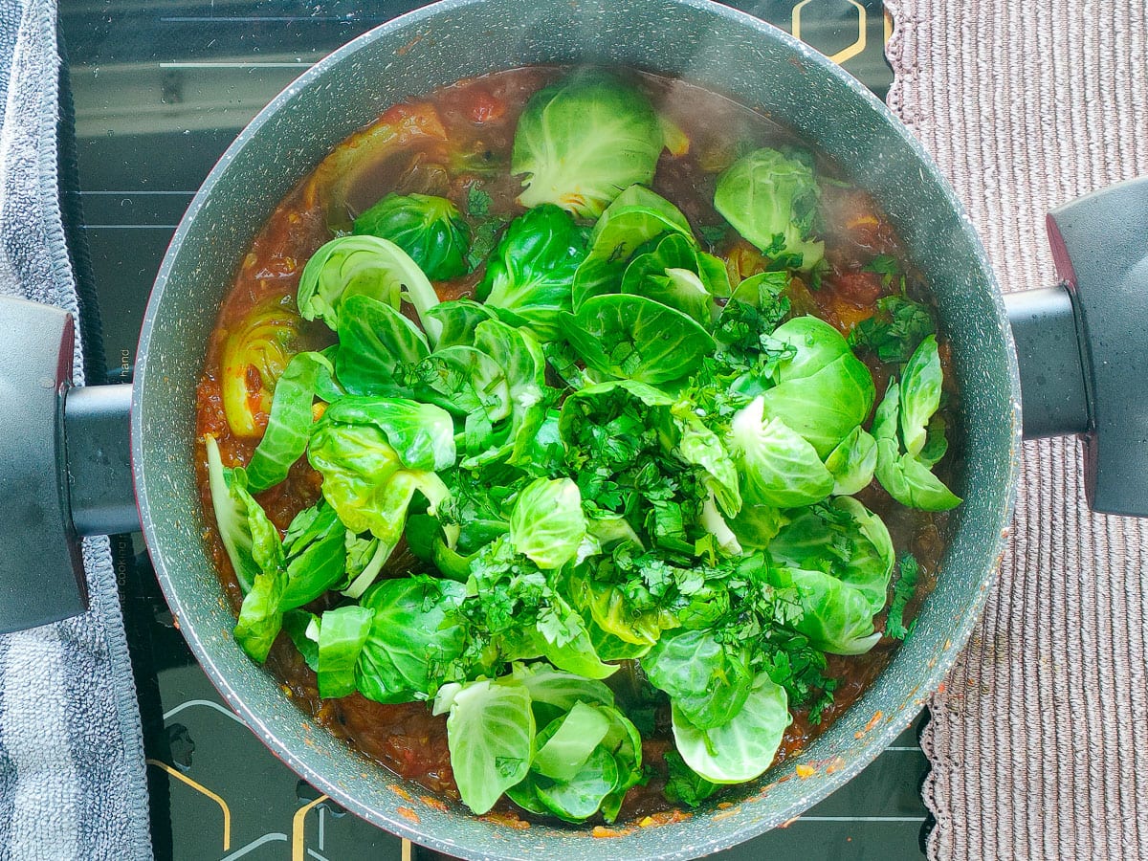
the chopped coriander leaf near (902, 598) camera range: 16.6 inches.
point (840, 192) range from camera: 16.7 inches.
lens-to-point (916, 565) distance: 16.7 inches.
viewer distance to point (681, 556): 15.7 inches.
